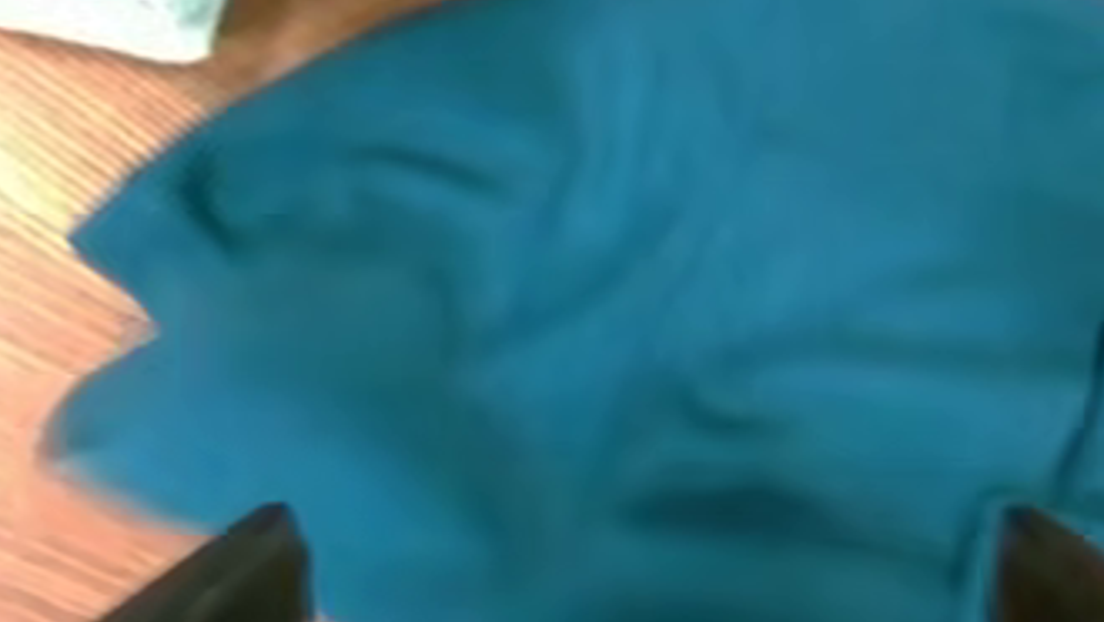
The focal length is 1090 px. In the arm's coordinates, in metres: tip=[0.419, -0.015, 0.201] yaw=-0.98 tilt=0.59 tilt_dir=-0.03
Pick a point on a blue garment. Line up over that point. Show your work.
Blue garment: pixel (777, 245)
Going straight down, the gripper lands at: (374, 312)
Error right in the picture ≈ 0.120 m
Error up in the picture ≈ 0.016 m
Picture right, in the arm's axes = (cos(yaw), sin(yaw)) = (cos(-0.98), sin(-0.98)) = (0.557, -0.830)
Picture up, in the arm's axes = (-sin(yaw), cos(yaw)) = (0.830, 0.557)
Move = error right × picture right + error up × picture up = 0.120 × (0.557, -0.830) + 0.016 × (0.830, 0.557) = (0.080, -0.091) m
New position = tip + move = (0.419, -0.015) + (0.080, -0.091) = (0.499, -0.106) m
Distance to move = √(0.080² + (-0.091)²) = 0.121 m
Lined up before the move (within 0.02 m)? 0.121 ≥ 0.02, so no
